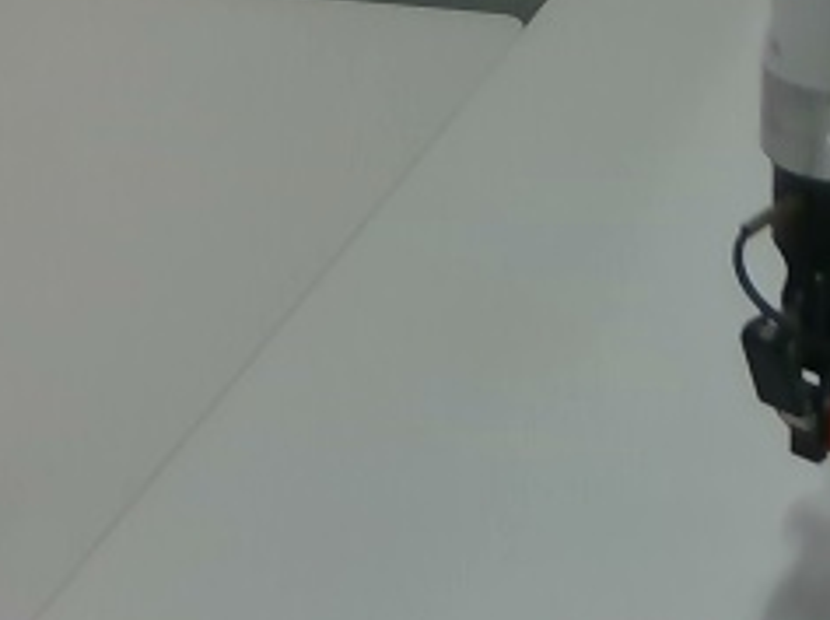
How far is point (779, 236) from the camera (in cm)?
107.8
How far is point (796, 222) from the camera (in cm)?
106.0
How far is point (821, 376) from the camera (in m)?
1.110
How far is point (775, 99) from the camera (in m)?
1.024
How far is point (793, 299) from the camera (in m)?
1.084
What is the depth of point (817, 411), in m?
1.119
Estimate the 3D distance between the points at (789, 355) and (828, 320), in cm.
3.3
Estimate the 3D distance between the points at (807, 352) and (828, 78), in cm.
16.7
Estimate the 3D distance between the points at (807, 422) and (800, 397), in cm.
3.2
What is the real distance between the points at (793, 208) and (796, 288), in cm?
4.5
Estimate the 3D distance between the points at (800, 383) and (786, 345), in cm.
3.2
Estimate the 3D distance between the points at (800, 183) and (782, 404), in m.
0.121
